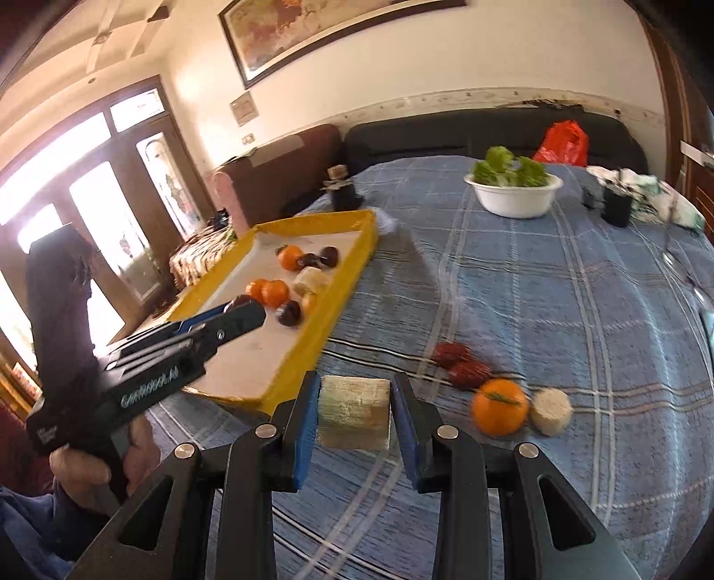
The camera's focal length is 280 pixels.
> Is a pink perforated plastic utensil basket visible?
No.
> How far from the camera would you say the pale cut block at x=354, y=412 is? Use millimeters. A rough figure will do.
109 mm.
